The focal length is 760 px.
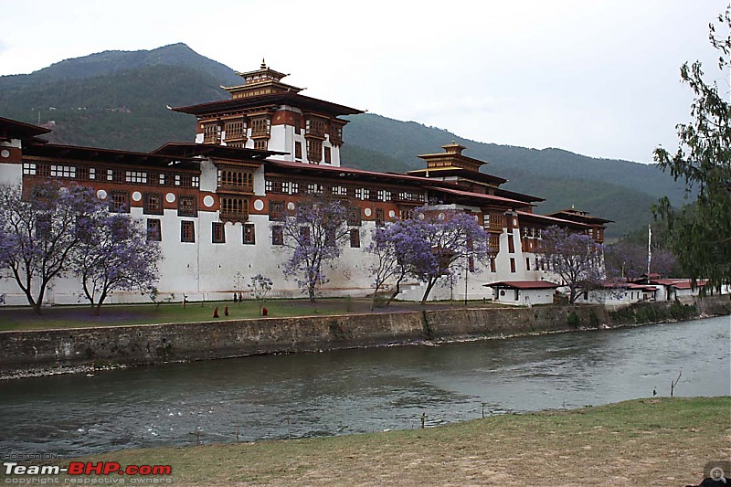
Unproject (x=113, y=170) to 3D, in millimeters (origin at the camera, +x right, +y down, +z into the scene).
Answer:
(-17340, -5035, 52500)

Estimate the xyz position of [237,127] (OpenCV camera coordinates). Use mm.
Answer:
(-13244, -11971, 78625)

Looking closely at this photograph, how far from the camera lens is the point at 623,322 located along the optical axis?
7150cm

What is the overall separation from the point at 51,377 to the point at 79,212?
42.3 feet

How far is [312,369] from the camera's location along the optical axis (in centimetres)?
3909

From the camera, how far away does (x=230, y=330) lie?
43344mm

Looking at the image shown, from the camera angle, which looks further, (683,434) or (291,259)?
(291,259)

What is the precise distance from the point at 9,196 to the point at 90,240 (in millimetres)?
5449

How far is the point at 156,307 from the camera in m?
49.3

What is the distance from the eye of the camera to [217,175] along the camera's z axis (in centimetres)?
5800

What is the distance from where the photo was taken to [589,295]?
74.6 m

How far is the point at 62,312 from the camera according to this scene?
44.2 meters

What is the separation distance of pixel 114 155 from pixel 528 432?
40778mm

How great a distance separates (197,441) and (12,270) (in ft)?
99.3

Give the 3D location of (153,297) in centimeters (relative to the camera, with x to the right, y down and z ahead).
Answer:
(-1359, 346, 4897)

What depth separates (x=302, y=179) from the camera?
209ft

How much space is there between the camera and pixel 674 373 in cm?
3791

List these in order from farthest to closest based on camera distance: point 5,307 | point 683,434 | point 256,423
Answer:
point 5,307
point 256,423
point 683,434

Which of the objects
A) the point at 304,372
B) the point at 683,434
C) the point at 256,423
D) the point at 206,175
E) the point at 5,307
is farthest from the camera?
the point at 206,175

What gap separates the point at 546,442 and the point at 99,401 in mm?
19515

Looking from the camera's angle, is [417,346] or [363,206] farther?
[363,206]

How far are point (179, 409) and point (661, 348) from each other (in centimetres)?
3392

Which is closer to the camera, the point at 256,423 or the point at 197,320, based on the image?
the point at 256,423
